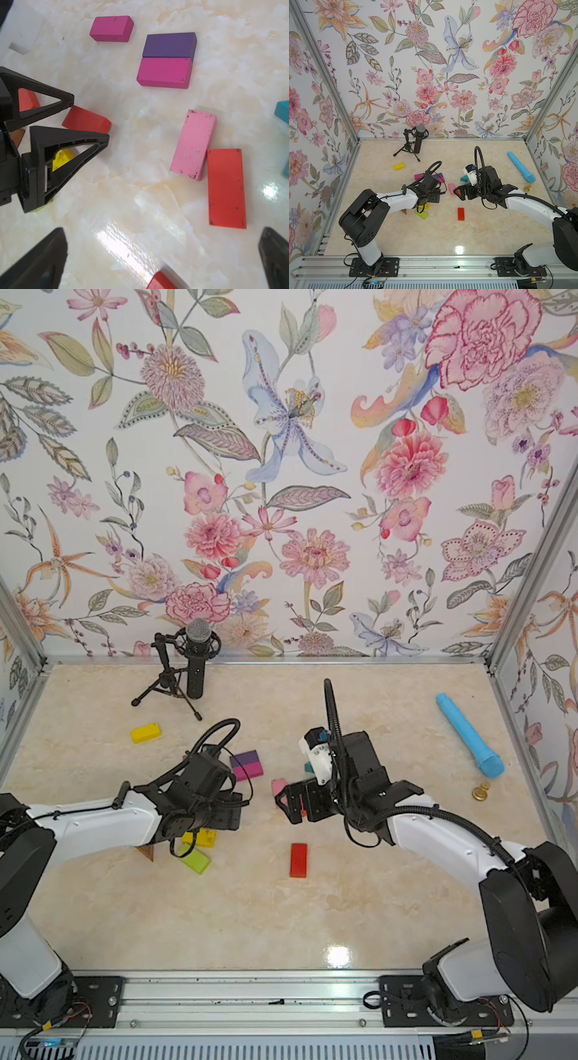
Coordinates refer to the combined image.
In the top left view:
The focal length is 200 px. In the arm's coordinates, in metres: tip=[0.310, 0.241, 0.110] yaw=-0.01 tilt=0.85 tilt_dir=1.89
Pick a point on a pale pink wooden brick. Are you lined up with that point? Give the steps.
Pale pink wooden brick: pixel (194, 143)
Spot straight below the gripper: (200, 223)
Error right in the image ~ 0.000 m
Error up in the image ~ 0.066 m
Image right, in the arm's axes = (cos(yaw), sin(yaw)) = (cos(-0.01), sin(-0.01)) = (1.000, -0.010)
Image up, in the arm's axes = (-sin(yaw), cos(yaw)) = (0.010, 1.000)
Move = error right * image right + error up * image up = 0.000 * (1.000, -0.010) + 0.066 * (0.010, 1.000) = (0.001, 0.066) m
Goal = tip + move = (0.310, 0.241) + (0.001, 0.066) = (0.311, 0.307) m
Distance to move = sqrt(0.001**2 + 0.066**2) = 0.066 m
Lined up (within 0.02 m)? 0.066 >= 0.02, so no
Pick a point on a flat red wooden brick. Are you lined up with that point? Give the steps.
Flat red wooden brick: pixel (226, 187)
Spot straight below the gripper: (200, 223)
Error right in the image ~ 0.027 m
Error up in the image ~ 0.028 m
Image right, in the arm's axes = (cos(yaw), sin(yaw)) = (cos(-0.01), sin(-0.01)) = (1.000, -0.010)
Image up, in the arm's axes = (-sin(yaw), cos(yaw)) = (0.010, 1.000)
Move = error right * image right + error up * image up = 0.027 * (1.000, -0.010) + 0.028 * (0.010, 1.000) = (0.027, 0.028) m
Goal = tip + move = (0.310, 0.241) + (0.027, 0.028) = (0.337, 0.269) m
Distance to move = sqrt(0.027**2 + 0.028**2) = 0.039 m
Lined up (within 0.02 m)? 0.039 >= 0.02, so no
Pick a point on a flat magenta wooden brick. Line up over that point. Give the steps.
Flat magenta wooden brick: pixel (164, 72)
Spot straight below the gripper: (200, 223)
Error right in the image ~ -0.028 m
Error up in the image ~ 0.146 m
Image right, in the arm's axes = (cos(yaw), sin(yaw)) = (cos(-0.01), sin(-0.01)) = (1.000, -0.010)
Image up, in the arm's axes = (-sin(yaw), cos(yaw)) = (0.010, 1.000)
Move = error right * image right + error up * image up = -0.028 * (1.000, -0.010) + 0.146 * (0.010, 1.000) = (-0.027, 0.146) m
Goal = tip + move = (0.310, 0.241) + (-0.027, 0.146) = (0.283, 0.387) m
Distance to move = sqrt((-0.027)**2 + 0.146**2) = 0.148 m
Lined up already (within 0.02 m)? 0.148 >= 0.02, so no
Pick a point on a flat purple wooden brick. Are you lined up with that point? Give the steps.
Flat purple wooden brick: pixel (169, 45)
Spot straight below the gripper: (200, 223)
Error right in the image ~ -0.022 m
Error up in the image ~ 0.176 m
Image right, in the arm's axes = (cos(yaw), sin(yaw)) = (cos(-0.01), sin(-0.01)) = (1.000, -0.010)
Image up, in the arm's axes = (-sin(yaw), cos(yaw)) = (0.010, 1.000)
Move = error right * image right + error up * image up = -0.022 * (1.000, -0.010) + 0.176 * (0.010, 1.000) = (-0.020, 0.176) m
Goal = tip + move = (0.310, 0.241) + (-0.020, 0.176) = (0.290, 0.417) m
Distance to move = sqrt((-0.020)**2 + 0.176**2) = 0.177 m
Lined up (within 0.02 m)? 0.177 >= 0.02, so no
